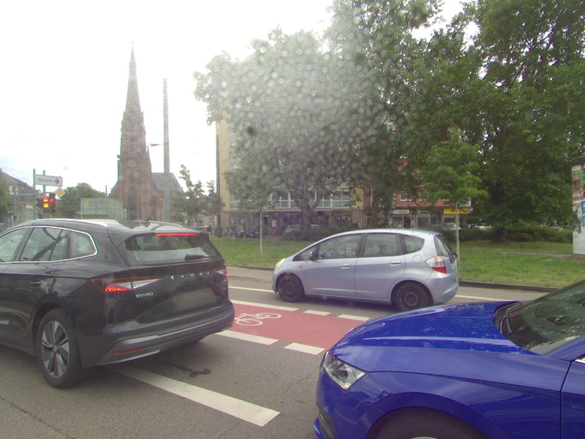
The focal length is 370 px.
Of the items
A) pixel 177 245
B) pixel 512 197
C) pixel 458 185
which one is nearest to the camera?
pixel 177 245

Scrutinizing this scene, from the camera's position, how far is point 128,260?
11.1 feet

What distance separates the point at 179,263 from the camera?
3730 mm

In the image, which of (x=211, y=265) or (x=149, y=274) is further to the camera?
(x=211, y=265)

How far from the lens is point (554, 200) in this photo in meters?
21.8

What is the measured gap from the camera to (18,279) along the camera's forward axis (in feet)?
13.1

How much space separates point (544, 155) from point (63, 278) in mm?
28165

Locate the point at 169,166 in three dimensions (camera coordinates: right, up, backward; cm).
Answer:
(-762, 314, -2309)

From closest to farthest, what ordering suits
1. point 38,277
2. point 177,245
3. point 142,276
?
point 142,276
point 38,277
point 177,245

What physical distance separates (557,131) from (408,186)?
1061cm

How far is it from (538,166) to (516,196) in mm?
2934

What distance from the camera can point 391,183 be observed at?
3472cm

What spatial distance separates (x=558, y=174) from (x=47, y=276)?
26809 millimetres

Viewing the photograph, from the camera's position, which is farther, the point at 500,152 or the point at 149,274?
the point at 500,152

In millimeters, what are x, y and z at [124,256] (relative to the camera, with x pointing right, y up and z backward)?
(-1545, -330, -3406)

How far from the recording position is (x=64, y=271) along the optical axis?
363 cm

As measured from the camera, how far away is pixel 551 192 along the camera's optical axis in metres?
22.5

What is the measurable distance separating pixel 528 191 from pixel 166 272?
2774 cm

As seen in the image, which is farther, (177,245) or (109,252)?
(177,245)

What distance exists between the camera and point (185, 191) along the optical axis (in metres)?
28.4

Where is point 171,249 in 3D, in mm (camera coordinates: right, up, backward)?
(-1281, -303, -3925)

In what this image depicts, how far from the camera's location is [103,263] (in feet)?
11.3

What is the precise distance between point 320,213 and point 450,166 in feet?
123
